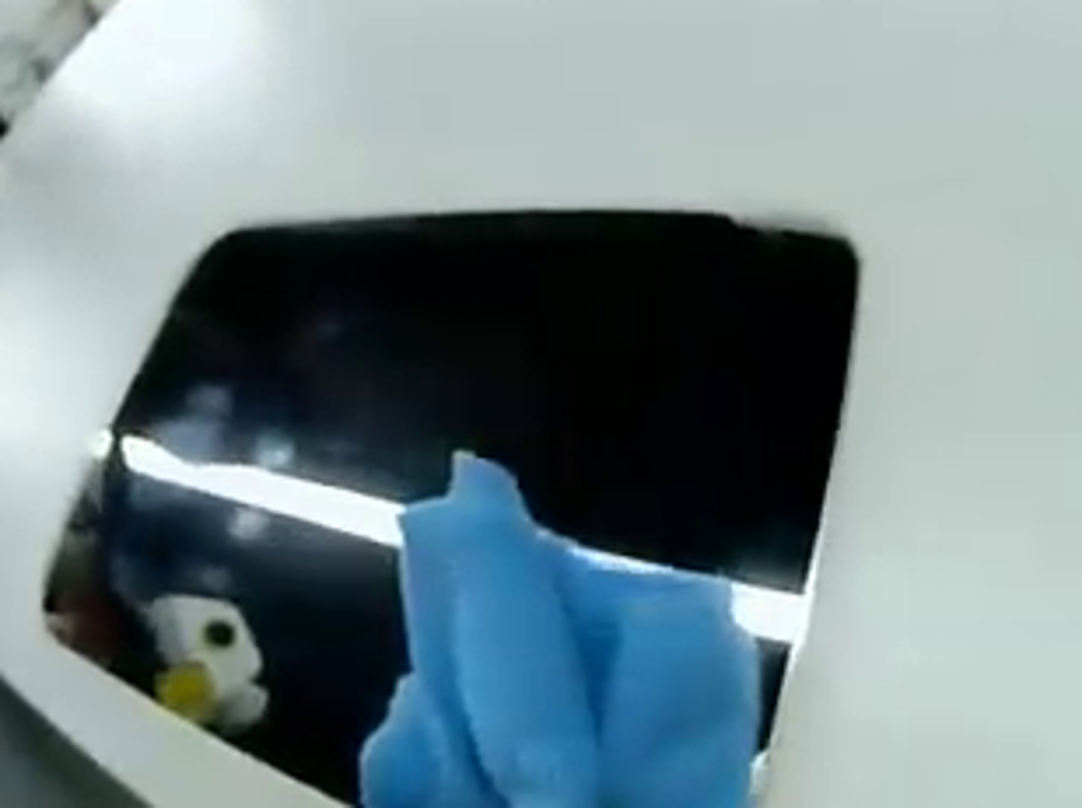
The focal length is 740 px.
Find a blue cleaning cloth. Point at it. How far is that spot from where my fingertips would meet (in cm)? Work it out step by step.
Where the fingertips would meet: pixel (586, 802), depth: about 12.8 cm
Blue cleaning cloth: pixel (579, 697), depth: about 11.4 cm
Ahead = object depth - fingertip depth = 11.4 - 12.8 = -1.4 cm
Right of the fingertips: about -0.3 cm
Down from the fingertips: about -2.4 cm
Distance = sqrt(ahead^2 + right^2 + down^2) = sqrt((-1.4)^2 + (-0.3)^2 + (-2.4)^2) = 2.8 cm
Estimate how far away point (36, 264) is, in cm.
34.0
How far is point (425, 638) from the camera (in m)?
0.13
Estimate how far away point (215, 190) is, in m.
0.28
